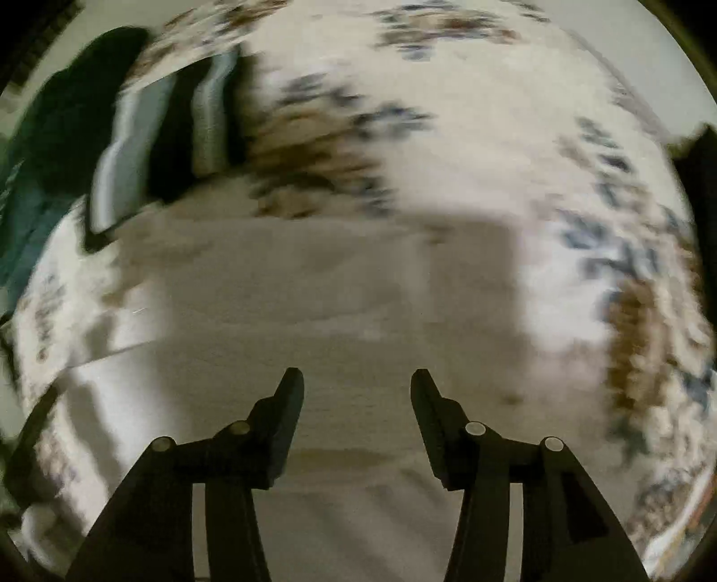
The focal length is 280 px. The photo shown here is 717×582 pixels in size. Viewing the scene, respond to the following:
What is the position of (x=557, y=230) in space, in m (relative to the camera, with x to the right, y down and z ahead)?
(0.143, -0.051, 0.148)

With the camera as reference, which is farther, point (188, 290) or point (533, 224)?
point (188, 290)

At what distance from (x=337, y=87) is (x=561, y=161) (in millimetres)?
200

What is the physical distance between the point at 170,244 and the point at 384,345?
193 mm

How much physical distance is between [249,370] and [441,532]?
0.17 metres

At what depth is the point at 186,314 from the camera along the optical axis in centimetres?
18.3

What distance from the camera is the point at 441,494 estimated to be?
0.452 ft

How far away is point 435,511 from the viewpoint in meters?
0.14

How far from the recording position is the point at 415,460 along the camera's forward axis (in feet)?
0.48

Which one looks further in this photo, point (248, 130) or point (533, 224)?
point (248, 130)

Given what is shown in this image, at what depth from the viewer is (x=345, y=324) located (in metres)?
0.16

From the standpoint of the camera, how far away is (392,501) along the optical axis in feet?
0.47

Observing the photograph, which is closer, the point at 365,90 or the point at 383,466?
the point at 383,466

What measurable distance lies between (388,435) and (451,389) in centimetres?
4.6

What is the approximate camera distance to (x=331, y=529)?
14.3 centimetres

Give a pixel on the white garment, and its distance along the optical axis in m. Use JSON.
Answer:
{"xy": [340, 313], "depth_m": 0.164}

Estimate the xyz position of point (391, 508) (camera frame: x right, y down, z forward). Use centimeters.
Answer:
(2.5, 13.1, 14.1)

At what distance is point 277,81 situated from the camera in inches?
8.02
